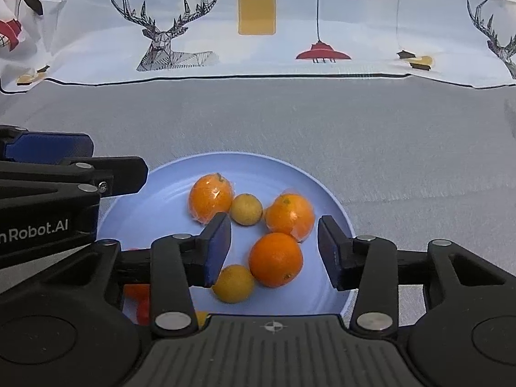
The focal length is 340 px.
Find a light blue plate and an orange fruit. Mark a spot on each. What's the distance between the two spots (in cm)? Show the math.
Light blue plate: pixel (146, 215), depth ≈ 27.2 cm
Orange fruit: pixel (276, 257), depth ≈ 21.9 cm
Gap across the image ≈ 11.1 cm
Depth gap = 27.2 - 21.9 = 5.3 cm
Total distance = √(gap across the image² + depth gap²) = √(11.1² + 5.3²) = 12.3 cm
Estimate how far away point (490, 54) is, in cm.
52.9
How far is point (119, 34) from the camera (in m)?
0.53
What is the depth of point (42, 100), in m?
0.40
